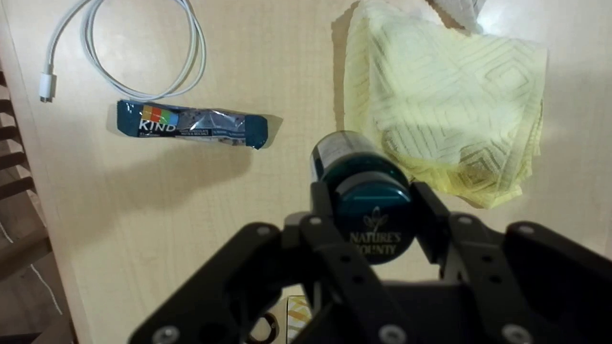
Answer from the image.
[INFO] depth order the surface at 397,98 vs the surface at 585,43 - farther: the surface at 585,43
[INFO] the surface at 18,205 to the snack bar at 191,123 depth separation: 31.4 inches
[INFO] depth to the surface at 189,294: 3.5 inches
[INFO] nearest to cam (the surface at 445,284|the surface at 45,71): the surface at 445,284
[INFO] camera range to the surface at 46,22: 14.5 inches
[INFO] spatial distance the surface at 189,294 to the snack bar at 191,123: 12.7 inches
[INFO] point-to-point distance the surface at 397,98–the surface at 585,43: 10.2 inches
